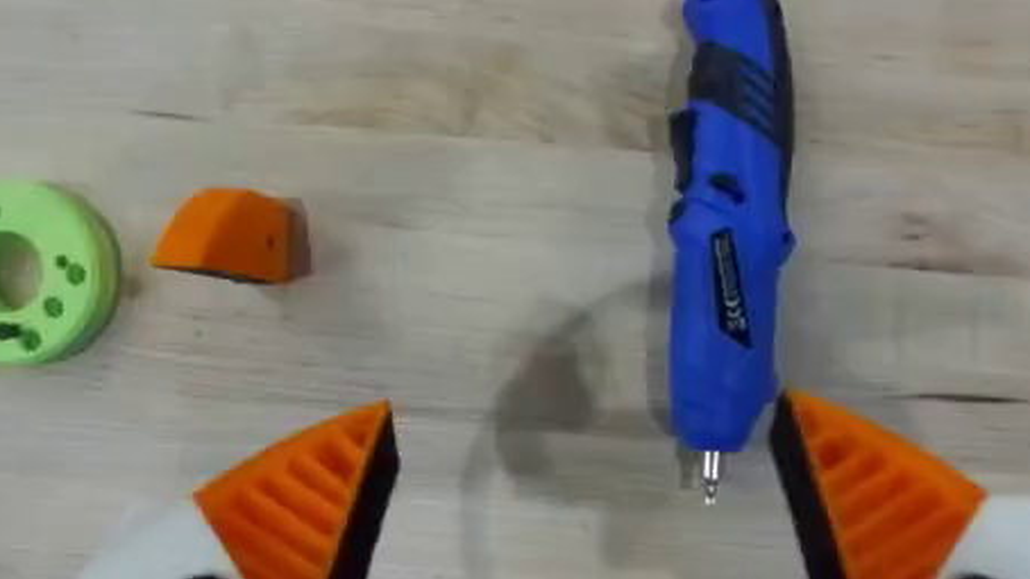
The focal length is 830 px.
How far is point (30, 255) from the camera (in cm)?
41.1
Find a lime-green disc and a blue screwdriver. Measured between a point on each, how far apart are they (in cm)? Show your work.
Lime-green disc: pixel (3, 216), depth ≈ 39.2 cm
Blue screwdriver: pixel (729, 128), depth ≈ 35.7 cm
Difference in the image plane ≈ 33.8 cm
Depth difference = 39.2 - 35.7 = 3.5 cm
Straight-line distance = √(difference in the image plane² + depth difference²) = √(33.8² + 3.5²) = 34.0 cm
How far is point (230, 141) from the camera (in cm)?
40.6
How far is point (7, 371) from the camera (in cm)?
41.5
